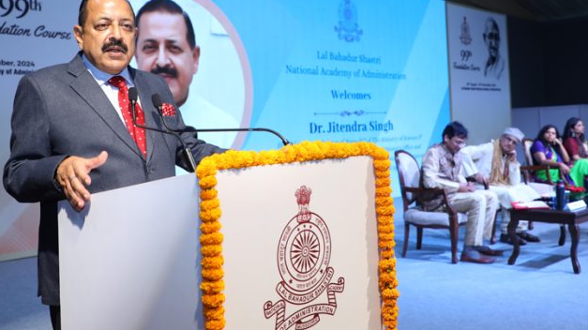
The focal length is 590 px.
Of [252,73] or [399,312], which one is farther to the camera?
[252,73]

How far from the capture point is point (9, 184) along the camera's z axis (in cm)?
123

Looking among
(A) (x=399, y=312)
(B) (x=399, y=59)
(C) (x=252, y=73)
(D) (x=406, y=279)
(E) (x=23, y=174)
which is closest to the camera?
(E) (x=23, y=174)

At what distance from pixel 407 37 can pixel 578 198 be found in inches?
159

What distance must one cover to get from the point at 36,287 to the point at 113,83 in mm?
3381

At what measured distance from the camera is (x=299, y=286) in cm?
123

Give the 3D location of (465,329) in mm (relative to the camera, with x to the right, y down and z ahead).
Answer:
(922, 884, 3154)

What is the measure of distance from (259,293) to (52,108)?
613 millimetres

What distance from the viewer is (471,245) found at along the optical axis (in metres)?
4.83

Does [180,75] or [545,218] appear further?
[180,75]

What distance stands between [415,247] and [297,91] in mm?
2374

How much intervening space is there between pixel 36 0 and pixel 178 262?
16.1 feet

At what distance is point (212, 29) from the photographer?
598 cm

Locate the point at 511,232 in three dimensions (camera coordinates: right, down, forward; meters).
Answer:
(1.70, 0.53, 4.59)

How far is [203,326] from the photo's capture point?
112 cm

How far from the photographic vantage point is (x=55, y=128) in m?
1.29

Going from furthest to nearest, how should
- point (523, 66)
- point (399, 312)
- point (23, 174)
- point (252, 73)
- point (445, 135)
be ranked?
point (523, 66) > point (252, 73) > point (445, 135) > point (399, 312) > point (23, 174)

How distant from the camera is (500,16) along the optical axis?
1059 centimetres

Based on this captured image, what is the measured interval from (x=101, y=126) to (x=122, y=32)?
0.23m

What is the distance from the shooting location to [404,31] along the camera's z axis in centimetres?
823

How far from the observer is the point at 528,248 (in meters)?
5.25

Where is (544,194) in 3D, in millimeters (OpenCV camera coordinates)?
(2484, 293, 5827)

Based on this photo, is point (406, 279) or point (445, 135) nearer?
point (406, 279)
